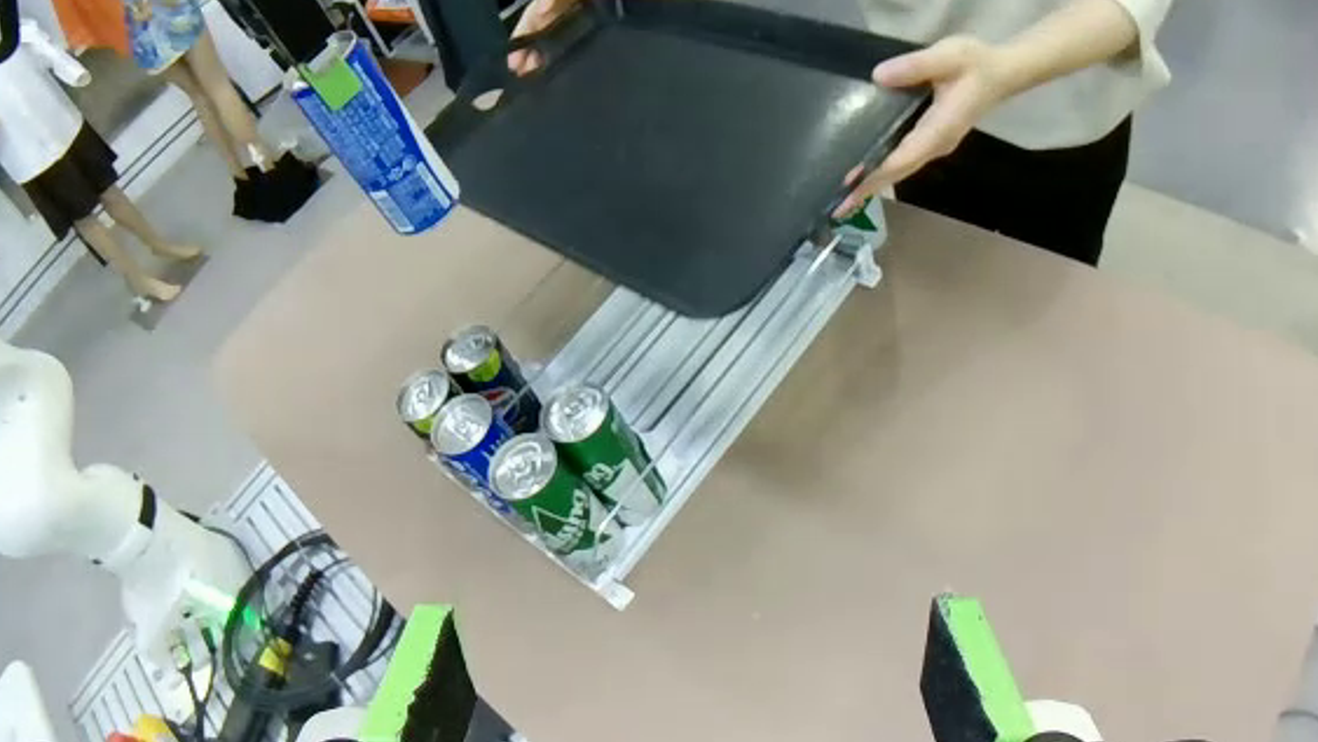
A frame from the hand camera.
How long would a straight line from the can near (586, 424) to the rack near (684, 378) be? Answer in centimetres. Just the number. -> 19.1
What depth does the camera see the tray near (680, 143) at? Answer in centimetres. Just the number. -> 62.7
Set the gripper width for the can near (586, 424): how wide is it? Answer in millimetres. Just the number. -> 47
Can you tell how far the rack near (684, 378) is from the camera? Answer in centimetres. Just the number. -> 75.3
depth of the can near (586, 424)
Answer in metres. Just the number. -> 0.574
